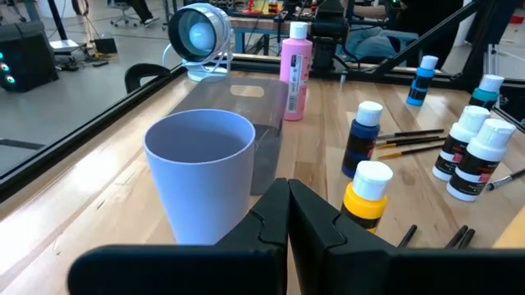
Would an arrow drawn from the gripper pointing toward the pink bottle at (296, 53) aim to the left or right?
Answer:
right
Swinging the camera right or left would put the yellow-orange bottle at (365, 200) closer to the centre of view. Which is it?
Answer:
right
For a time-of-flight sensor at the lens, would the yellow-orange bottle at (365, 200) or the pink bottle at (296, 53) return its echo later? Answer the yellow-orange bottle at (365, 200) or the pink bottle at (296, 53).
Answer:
the pink bottle
